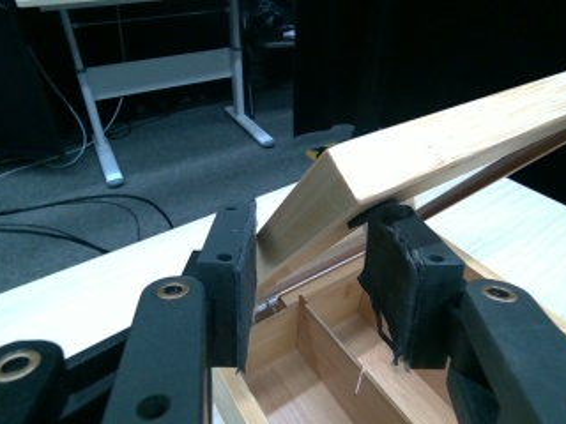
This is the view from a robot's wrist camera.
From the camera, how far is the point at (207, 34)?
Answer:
Depth: 1922 millimetres.
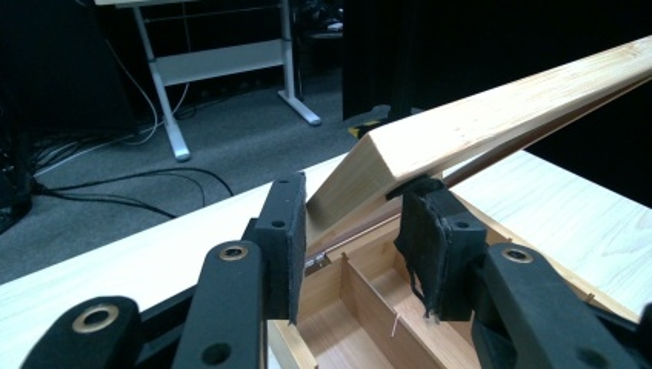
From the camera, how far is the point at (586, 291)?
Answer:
Depth: 255 millimetres.
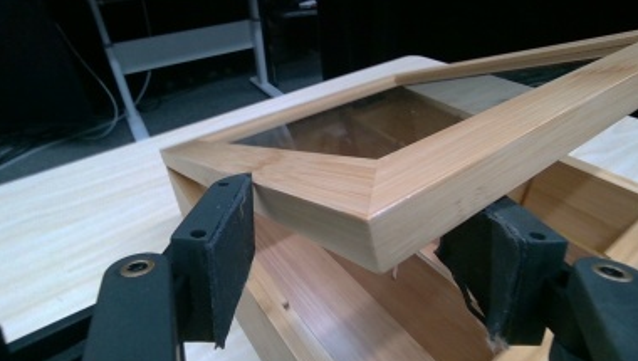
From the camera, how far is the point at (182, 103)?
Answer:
Depth: 2074 millimetres.
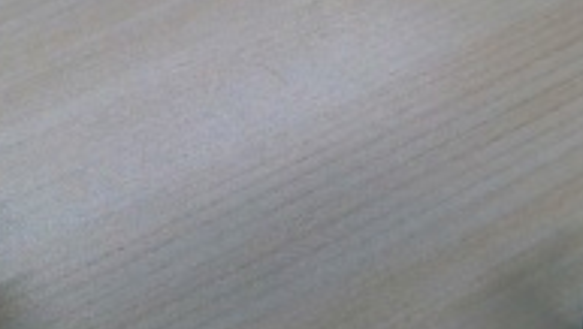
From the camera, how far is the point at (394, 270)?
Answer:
Depth: 111 millimetres.
